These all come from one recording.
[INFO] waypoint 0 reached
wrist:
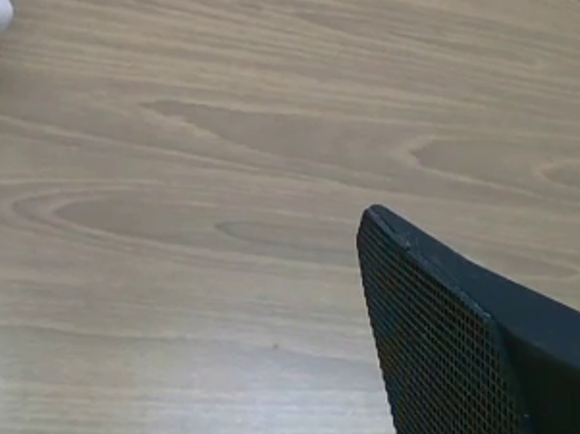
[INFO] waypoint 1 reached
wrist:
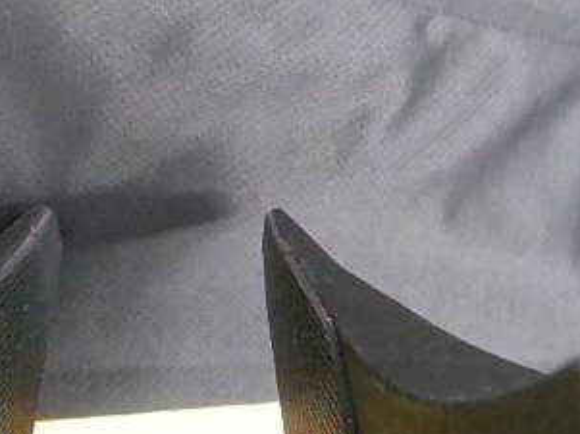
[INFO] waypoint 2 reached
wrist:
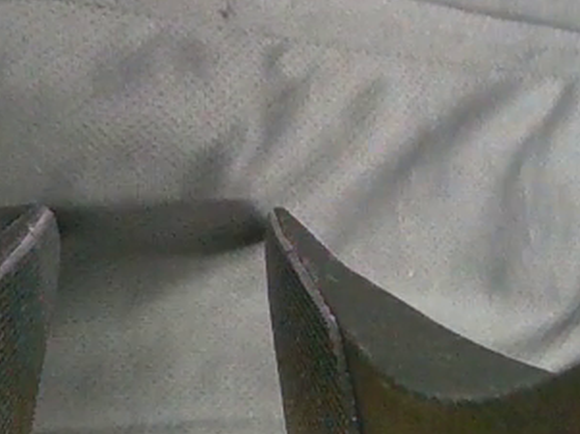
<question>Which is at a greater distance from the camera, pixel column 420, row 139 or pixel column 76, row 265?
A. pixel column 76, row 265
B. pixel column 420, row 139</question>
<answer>B.</answer>
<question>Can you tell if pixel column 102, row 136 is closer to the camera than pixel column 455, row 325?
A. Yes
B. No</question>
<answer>A.</answer>
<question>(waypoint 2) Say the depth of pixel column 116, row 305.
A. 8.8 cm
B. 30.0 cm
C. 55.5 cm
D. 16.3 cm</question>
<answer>D.</answer>
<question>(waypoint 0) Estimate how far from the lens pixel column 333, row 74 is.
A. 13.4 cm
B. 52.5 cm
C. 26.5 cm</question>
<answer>B.</answer>
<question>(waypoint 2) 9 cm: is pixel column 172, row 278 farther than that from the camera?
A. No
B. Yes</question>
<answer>B.</answer>
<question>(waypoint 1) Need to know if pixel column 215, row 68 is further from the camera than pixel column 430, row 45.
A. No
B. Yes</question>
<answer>A.</answer>
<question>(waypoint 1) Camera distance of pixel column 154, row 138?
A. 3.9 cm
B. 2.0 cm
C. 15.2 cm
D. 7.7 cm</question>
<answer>C.</answer>
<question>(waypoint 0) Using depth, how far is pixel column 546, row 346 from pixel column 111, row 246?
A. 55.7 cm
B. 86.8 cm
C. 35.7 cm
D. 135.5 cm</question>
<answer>C.</answer>
